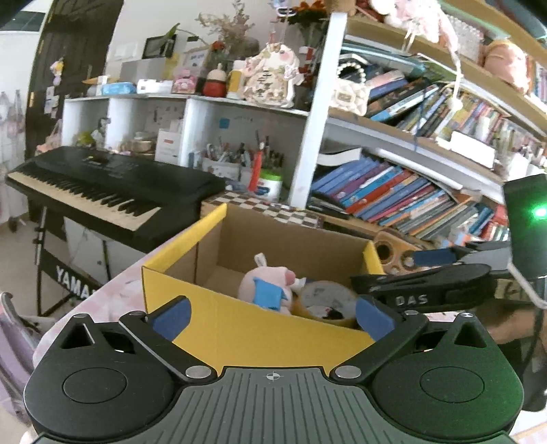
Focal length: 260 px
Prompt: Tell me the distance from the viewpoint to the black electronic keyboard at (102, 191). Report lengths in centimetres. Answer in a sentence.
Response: From where the picture was taken, the black electronic keyboard at (102, 191) is about 57.7 centimetres away.

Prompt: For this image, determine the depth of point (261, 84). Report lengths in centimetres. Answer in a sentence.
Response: Looking through the camera, point (261, 84) is about 57.6 centimetres away.

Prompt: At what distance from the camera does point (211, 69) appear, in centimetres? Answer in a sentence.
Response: The camera is separated from point (211, 69) by 67.3 centimetres.

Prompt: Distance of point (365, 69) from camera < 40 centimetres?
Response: No.

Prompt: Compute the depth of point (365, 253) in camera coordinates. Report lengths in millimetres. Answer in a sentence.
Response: The distance from the camera to point (365, 253) is 366 millimetres.

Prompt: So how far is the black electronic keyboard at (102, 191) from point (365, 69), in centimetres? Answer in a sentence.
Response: Measured point to point, the black electronic keyboard at (102, 191) and point (365, 69) are 78.7 centimetres apart.

